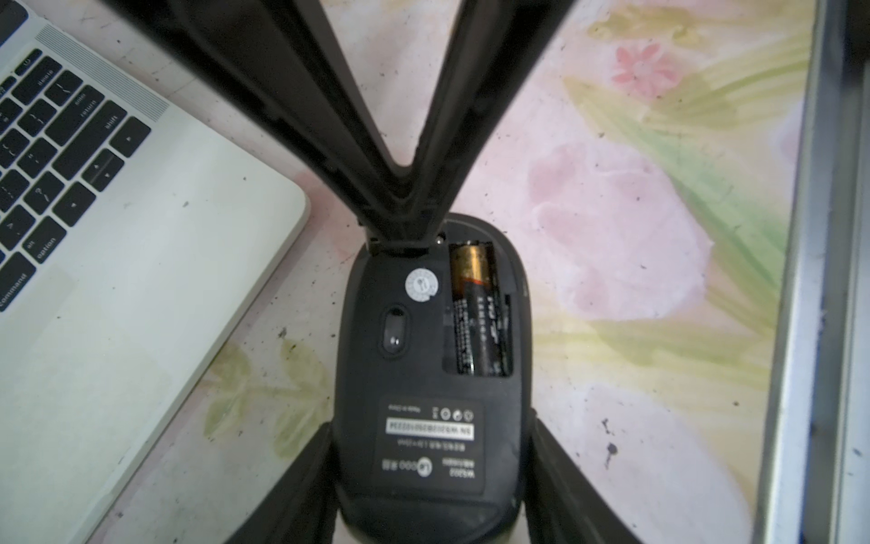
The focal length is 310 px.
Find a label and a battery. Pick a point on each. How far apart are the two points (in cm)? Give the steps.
Label: at (430, 433), depth ≈ 7.9 cm
Battery: at (476, 289), depth ≈ 9.5 cm
Gap in the image plane ≈ 3.7 cm
Depth gap = 9.5 - 7.9 = 1.6 cm
Distance = √(gap in the image plane² + depth gap²) = √(3.7² + 1.6²) = 4.0 cm
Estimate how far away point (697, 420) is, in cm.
10.6
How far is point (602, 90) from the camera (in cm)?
13.9
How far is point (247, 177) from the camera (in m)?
0.134
